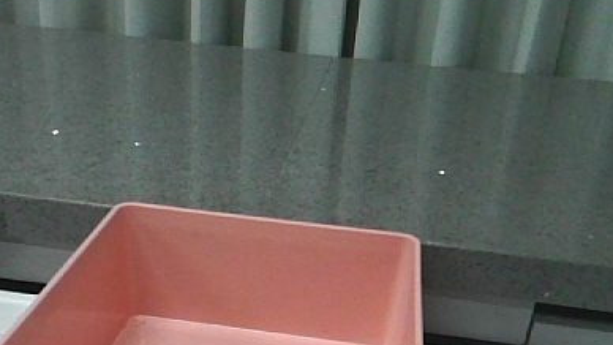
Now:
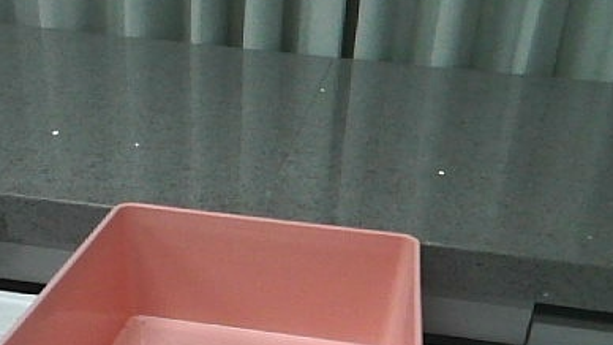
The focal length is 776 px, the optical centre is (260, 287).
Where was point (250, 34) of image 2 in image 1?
[250, 33]
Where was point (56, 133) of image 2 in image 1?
[56, 133]
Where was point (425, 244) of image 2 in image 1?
[426, 244]
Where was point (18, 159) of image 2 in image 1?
[18, 158]
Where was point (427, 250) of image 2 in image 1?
[427, 250]
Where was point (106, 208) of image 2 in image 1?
[106, 207]
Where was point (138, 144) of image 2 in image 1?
[138, 144]
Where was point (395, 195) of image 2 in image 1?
[396, 195]
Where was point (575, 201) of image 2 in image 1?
[576, 201]
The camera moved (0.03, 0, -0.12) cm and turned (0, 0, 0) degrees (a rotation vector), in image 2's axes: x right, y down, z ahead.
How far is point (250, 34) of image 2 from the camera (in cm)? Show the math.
In image 1: (250, 33)
Lens distortion: small
With the camera's turn undone = (250, 33) rotated by (0, 0, 0) degrees = (250, 33)
Parallax in y = 33 - 34 = -1 px, too small to triangulate
Depth by eye ≈ 118.0 cm
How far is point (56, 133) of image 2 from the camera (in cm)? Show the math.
In image 1: (56, 133)
Lens distortion: small
With the camera's turn undone = (56, 133) rotated by (0, 0, 0) degrees = (56, 133)
Parallax in x = 56 - 56 = 0 px, too small to triangulate
Depth by eye ≈ 77.3 cm
